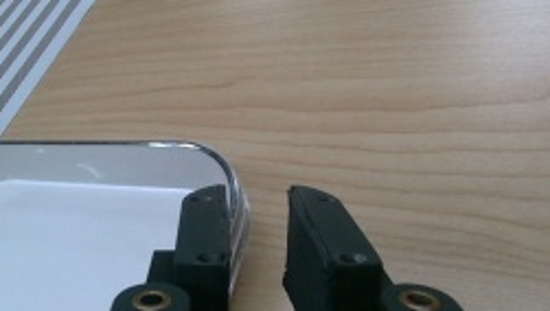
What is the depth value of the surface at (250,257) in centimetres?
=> 16.4cm
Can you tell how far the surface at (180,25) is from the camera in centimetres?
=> 27.7cm
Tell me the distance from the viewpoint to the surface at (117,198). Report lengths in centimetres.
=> 19.5cm
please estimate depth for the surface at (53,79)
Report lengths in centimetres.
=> 27.7cm
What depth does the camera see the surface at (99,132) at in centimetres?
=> 23.2cm
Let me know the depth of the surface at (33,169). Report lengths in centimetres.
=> 20.6cm
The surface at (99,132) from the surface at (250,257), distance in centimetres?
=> 11.4cm
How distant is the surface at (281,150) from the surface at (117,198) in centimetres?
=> 7.2cm
